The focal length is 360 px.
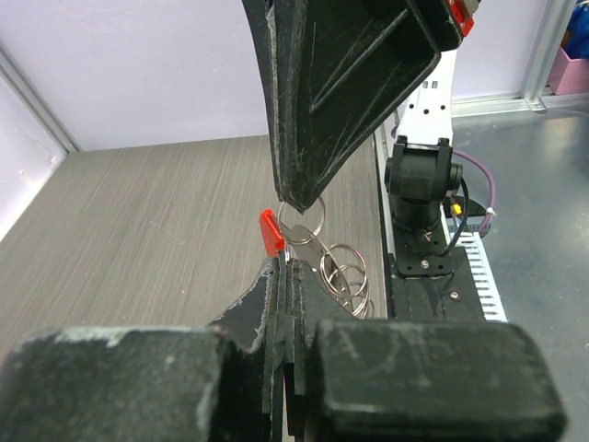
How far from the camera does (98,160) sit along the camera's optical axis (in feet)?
2.64

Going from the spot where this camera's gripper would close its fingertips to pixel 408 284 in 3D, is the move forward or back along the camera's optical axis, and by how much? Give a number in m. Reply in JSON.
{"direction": "forward", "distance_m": 0.324}

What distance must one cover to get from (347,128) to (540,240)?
0.47 meters

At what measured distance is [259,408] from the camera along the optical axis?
6.0 centimetres

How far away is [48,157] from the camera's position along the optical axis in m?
0.81

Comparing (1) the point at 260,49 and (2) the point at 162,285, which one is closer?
(1) the point at 260,49

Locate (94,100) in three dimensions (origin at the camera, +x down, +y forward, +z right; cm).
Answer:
(-26.2, 76.8, -43.1)

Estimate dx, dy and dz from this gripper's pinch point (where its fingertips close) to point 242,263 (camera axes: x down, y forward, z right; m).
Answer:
(0.043, 0.395, -0.076)

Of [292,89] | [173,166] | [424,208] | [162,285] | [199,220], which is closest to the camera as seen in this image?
[292,89]

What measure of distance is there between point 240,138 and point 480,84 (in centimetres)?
48.6

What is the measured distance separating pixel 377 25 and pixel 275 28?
0.125ft

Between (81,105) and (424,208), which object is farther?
(81,105)

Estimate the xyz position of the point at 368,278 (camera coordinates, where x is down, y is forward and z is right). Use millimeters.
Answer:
(75, 489, 99)

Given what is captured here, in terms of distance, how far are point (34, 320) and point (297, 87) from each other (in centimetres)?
60.6

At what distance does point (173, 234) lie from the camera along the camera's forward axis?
0.61m

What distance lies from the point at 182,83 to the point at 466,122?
0.56m

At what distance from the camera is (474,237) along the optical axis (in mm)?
505

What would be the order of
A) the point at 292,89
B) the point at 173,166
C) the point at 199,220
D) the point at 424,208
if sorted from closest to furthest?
1. the point at 292,89
2. the point at 424,208
3. the point at 199,220
4. the point at 173,166

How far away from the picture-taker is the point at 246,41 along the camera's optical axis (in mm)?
652

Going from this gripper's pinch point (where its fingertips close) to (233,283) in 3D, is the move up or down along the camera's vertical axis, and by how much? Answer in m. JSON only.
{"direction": "down", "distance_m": 0.069}

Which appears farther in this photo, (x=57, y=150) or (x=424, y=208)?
(x=57, y=150)

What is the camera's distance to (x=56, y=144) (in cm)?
83.6

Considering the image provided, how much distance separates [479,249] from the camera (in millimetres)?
491

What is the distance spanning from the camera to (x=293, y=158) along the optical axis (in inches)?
5.20

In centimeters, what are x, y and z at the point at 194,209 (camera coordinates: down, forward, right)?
(-2.4, 64.2, -17.9)

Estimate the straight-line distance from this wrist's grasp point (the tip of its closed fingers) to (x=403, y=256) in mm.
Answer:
376

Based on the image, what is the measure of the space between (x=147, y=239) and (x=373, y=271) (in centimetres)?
37.7
